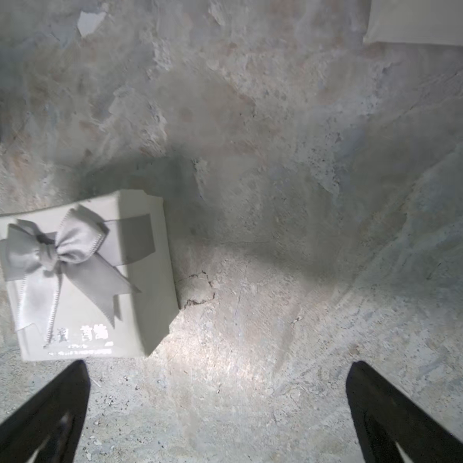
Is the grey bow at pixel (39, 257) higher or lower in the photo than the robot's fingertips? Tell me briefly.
The grey bow at pixel (39, 257) is higher in the photo.
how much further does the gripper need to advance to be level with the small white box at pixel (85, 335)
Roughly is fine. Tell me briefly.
1 inch.
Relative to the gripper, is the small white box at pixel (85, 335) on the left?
Yes
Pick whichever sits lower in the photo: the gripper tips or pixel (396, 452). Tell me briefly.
Pixel (396, 452) is lower in the photo.
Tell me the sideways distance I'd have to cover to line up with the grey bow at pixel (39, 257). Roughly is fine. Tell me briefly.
Estimate: 3 inches left.
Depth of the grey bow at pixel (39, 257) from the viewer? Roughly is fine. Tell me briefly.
Depth: 5 inches.
